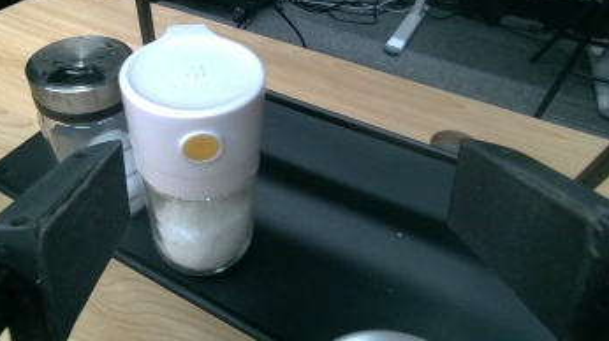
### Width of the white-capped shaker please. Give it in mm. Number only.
53

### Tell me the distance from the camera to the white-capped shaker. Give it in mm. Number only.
147

